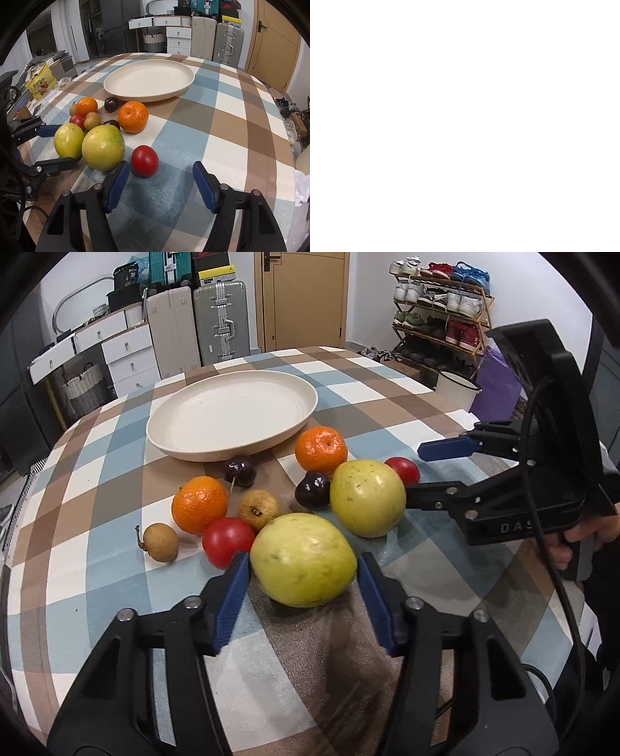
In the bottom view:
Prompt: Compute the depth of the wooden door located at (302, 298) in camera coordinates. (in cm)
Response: Roughly 216.7 cm.

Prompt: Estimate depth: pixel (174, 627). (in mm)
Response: Somewhere near 61 mm.

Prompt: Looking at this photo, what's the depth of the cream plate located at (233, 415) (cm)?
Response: Estimated at 33.9 cm.

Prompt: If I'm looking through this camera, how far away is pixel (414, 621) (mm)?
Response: Estimated at 66 mm.

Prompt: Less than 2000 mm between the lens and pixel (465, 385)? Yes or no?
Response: yes

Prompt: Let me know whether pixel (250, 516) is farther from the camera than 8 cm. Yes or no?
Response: yes

